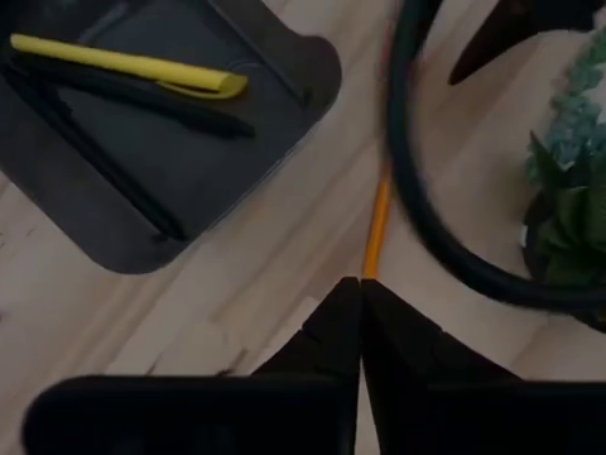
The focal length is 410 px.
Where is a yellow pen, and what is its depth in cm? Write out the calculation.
Pixel: (178, 76)
Opposite edges: (11, 45), (243, 90)
Apparent size = √((243 - 11)² + (90 - 45)²) = 236 px
Real size ≈ 13.5 cm
Distance = focal length × real size / apparent size = 410 × 13.5 / 236 = 23.5 cm
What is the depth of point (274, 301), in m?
0.256
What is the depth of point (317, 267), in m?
0.258
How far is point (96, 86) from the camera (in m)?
0.243
